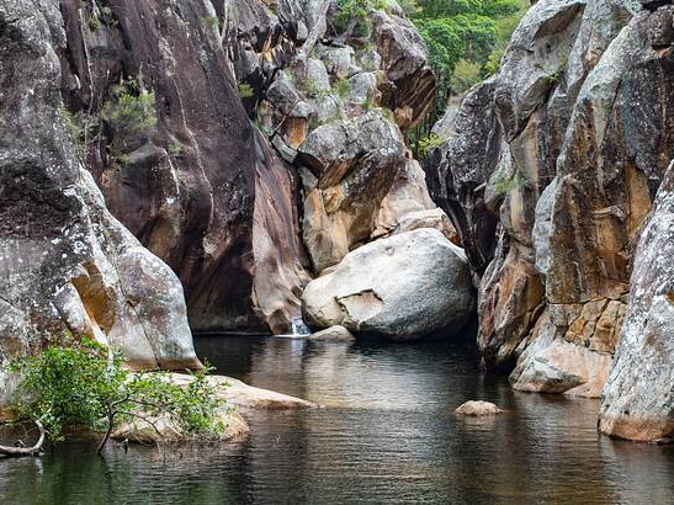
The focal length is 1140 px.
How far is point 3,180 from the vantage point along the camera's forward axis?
2458cm

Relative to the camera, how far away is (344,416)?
26.0m

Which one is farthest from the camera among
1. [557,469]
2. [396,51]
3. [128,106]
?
[396,51]

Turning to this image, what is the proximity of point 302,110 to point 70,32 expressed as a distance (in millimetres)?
20160

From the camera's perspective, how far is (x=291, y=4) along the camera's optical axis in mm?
63325

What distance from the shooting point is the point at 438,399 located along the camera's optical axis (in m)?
29.9

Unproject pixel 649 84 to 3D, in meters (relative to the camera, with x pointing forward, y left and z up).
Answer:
(30.41, -8.37, 4.50)

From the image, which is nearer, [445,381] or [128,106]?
[445,381]

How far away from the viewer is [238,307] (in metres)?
49.5

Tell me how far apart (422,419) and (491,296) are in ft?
50.8

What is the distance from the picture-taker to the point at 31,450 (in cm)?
1897

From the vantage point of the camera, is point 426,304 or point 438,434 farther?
point 426,304

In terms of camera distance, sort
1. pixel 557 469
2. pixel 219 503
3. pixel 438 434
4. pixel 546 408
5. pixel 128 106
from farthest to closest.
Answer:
1. pixel 128 106
2. pixel 546 408
3. pixel 438 434
4. pixel 557 469
5. pixel 219 503

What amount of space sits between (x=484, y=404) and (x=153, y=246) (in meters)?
19.5

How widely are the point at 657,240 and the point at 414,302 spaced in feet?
79.2

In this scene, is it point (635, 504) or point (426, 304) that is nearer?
point (635, 504)

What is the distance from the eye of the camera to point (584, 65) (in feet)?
111

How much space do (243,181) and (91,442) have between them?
2623cm

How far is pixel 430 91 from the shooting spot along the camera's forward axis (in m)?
70.6

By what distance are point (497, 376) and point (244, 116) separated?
58.0 feet

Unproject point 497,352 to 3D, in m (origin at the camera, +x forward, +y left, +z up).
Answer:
(38.89, -5.47, -3.43)

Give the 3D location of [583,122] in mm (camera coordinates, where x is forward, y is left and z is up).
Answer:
(31731, -6868, 3623)

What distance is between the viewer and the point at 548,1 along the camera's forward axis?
122ft
